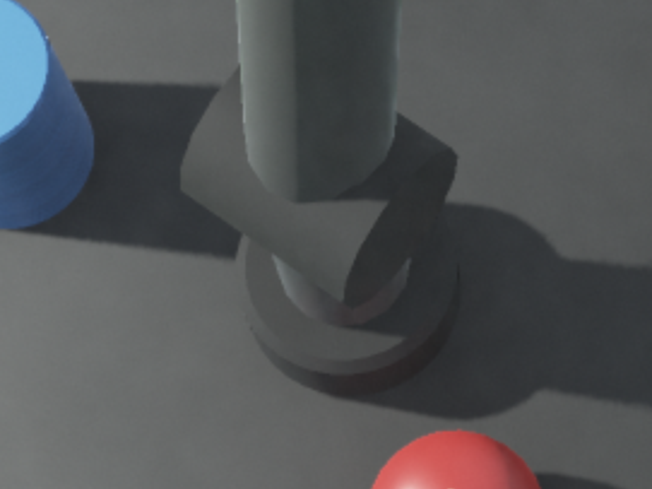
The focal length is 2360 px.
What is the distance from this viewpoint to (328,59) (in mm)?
638

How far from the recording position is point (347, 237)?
0.708m

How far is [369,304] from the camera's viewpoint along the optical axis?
0.801 metres

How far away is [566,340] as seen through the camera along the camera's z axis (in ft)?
2.760
